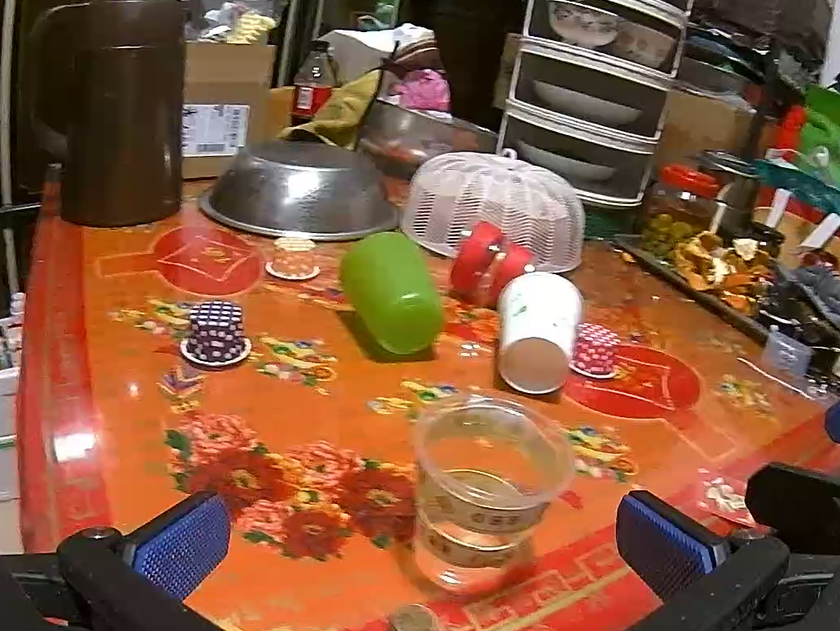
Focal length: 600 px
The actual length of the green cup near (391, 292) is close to 10.0 centimeters.
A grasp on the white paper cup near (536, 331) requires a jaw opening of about 5.8 centimeters.
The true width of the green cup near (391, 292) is 6.3 centimeters.
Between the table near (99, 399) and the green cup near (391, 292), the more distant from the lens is the green cup.
